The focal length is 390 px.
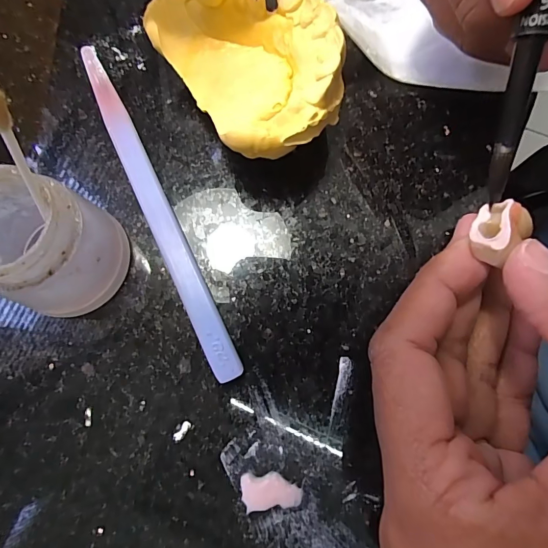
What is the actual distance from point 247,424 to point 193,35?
132 millimetres

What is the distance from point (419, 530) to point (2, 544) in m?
0.120

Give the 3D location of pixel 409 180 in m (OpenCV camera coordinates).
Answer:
(0.050, -0.034, 0.142)

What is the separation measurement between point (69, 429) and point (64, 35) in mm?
153

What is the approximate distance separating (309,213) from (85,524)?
0.121 m

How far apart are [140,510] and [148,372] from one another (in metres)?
0.041

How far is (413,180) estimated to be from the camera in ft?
0.466

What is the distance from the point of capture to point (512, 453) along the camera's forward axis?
120 millimetres

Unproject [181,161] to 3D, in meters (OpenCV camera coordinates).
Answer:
(-0.035, -0.042, 0.144)

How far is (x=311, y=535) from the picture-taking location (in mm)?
115

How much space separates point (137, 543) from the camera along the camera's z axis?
0.114 meters

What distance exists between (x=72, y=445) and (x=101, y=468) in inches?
0.47

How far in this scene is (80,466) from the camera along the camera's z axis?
0.120 metres

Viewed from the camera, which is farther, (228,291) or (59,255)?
(228,291)

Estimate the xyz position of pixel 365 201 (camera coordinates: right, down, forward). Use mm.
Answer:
(33, -26, 140)

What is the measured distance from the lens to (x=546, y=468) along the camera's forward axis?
0.282ft

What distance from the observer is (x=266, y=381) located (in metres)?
0.125

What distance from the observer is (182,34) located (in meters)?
0.133

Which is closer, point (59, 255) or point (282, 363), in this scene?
point (59, 255)

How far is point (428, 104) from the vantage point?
149 millimetres
